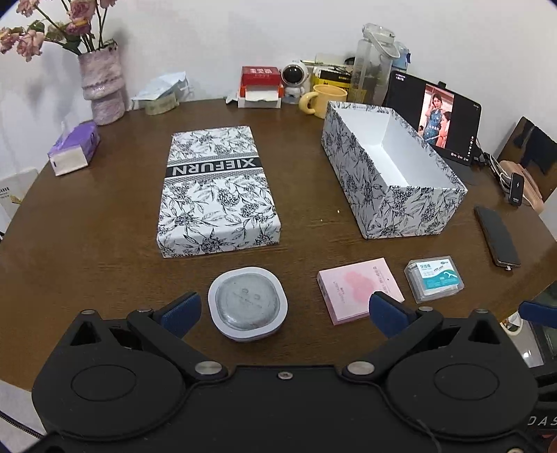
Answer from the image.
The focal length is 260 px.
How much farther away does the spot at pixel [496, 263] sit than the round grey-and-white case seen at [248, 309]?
Approx. 10.3cm
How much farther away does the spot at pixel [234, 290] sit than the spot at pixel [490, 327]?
Approx. 19.5cm
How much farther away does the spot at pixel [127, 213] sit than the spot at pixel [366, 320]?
Approx. 7.7cm
